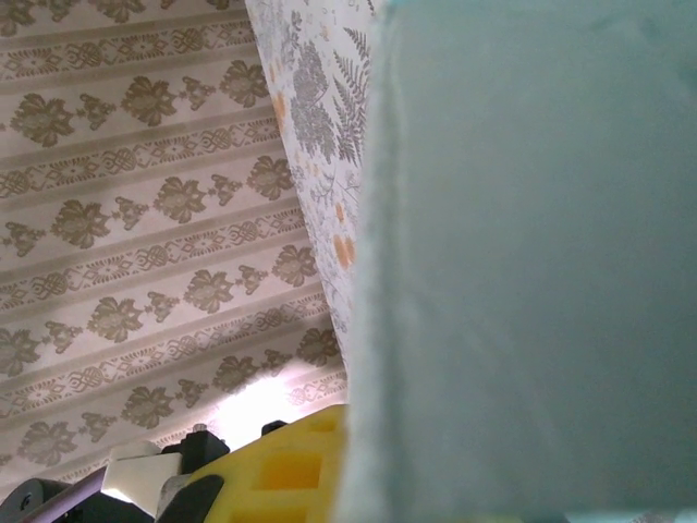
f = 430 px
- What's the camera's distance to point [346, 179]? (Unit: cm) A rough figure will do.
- roughly 37 cm
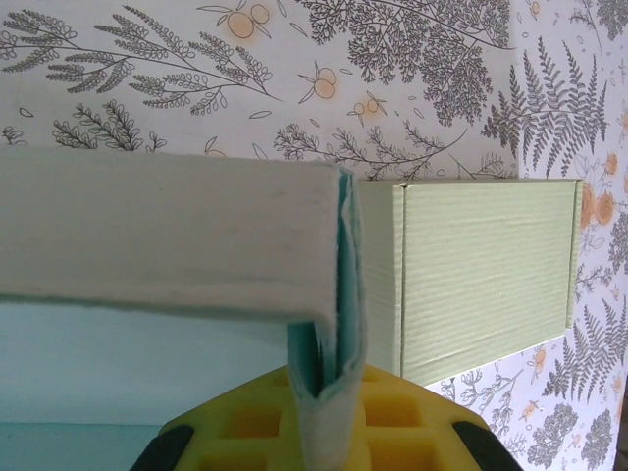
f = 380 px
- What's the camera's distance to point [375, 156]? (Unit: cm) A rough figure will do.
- roughly 21 cm
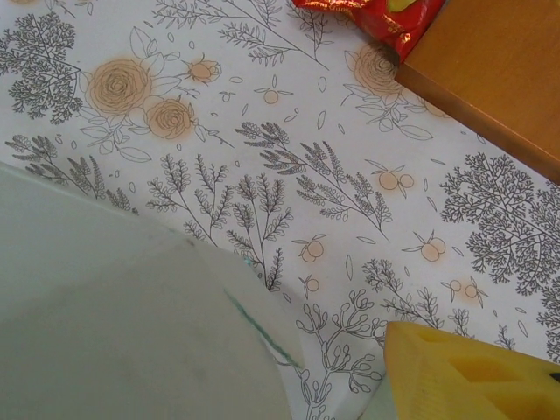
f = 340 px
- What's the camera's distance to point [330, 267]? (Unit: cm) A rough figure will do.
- roughly 19 cm
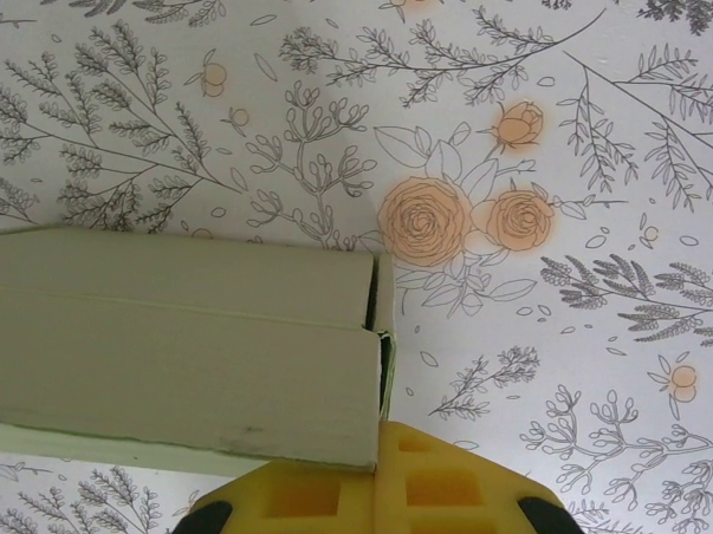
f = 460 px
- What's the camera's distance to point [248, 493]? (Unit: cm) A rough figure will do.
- roughly 7 cm
